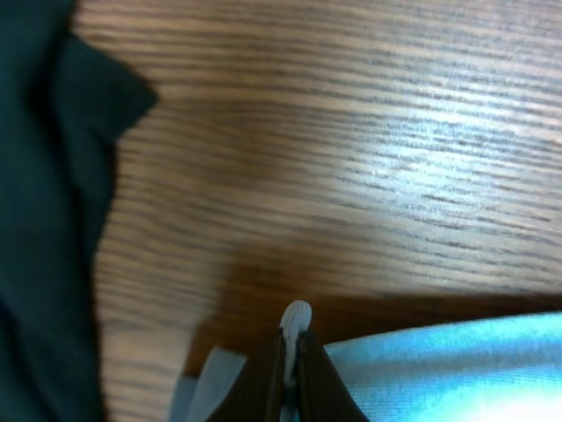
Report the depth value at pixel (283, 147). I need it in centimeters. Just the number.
12.7

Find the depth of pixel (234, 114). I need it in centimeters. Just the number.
12.6

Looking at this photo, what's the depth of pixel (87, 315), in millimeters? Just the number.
145

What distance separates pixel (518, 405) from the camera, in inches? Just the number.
4.7

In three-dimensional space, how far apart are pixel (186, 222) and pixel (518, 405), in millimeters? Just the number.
125

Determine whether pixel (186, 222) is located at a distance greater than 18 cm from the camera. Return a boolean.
false

